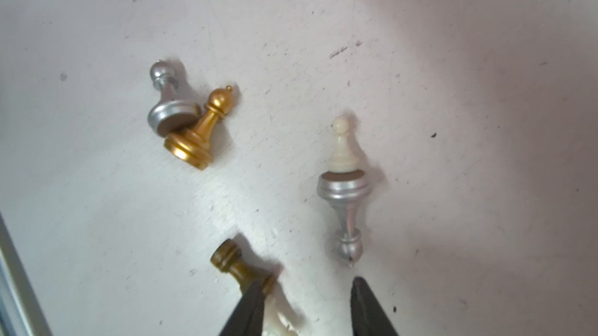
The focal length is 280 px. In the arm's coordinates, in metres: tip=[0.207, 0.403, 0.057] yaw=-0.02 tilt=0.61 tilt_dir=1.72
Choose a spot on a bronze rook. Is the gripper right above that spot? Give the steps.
Bronze rook: at (237, 263)
Going straight down, the gripper lands at: (322, 255)
Gap right in the image ≈ -0.040 m
Gap up in the image ≈ -0.002 m
Image right, in the arm's axes = (cos(yaw), sin(yaw)) = (cos(-0.02), sin(-0.02)) = (1.000, -0.020)
Image up, in the arm's axes = (-sin(yaw), cos(yaw)) = (0.020, 1.000)
Move = gap right × image right + gap up × image up = -0.040 × (1.000, -0.020) + (-0.002) × (0.020, 1.000) = (-0.040, -0.001) m
New position = tip + move = (0.207, 0.403) + (-0.040, -0.001) = (0.167, 0.402) m
Distance to move = √((-0.040)² + (-0.001)²) = 0.040 m
Lined up (within 0.02 m)? 0.040 ≥ 0.02, so no
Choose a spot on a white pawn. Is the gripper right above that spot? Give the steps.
White pawn: at (342, 149)
Going straight down, the gripper lands at: (322, 255)
Gap right in the image ≈ 0.011 m
Gap up in the image ≈ 0.049 m
Image right, in the arm's axes = (cos(yaw), sin(yaw)) = (cos(-0.02), sin(-0.02)) = (1.000, -0.020)
Image up, in the arm's axes = (-sin(yaw), cos(yaw)) = (0.020, 1.000)
Move = gap right × image right + gap up × image up = 0.011 × (1.000, -0.020) + 0.049 × (0.020, 1.000) = (0.012, 0.049) m
New position = tip + move = (0.207, 0.403) + (0.012, 0.049) = (0.219, 0.452) m
Distance to move = √(0.012² + 0.049²) = 0.050 m
Lined up (within 0.02 m)? 0.050 ≥ 0.02, so no
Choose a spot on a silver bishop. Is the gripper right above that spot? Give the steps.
Silver bishop: at (345, 204)
Going straight down, the gripper lands at: (322, 255)
Gap right in the image ≈ 0.012 m
Gap up in the image ≈ 0.025 m
Image right, in the arm's axes = (cos(yaw), sin(yaw)) = (cos(-0.02), sin(-0.02)) = (1.000, -0.020)
Image up, in the arm's axes = (-sin(yaw), cos(yaw)) = (0.020, 1.000)
Move = gap right × image right + gap up × image up = 0.012 × (1.000, -0.020) + 0.025 × (0.020, 1.000) = (0.013, 0.025) m
New position = tip + move = (0.207, 0.403) + (0.013, 0.025) = (0.220, 0.428) m
Distance to move = √(0.013² + 0.025²) = 0.028 m
Lined up (within 0.02 m)? 0.028 ≥ 0.02, so no
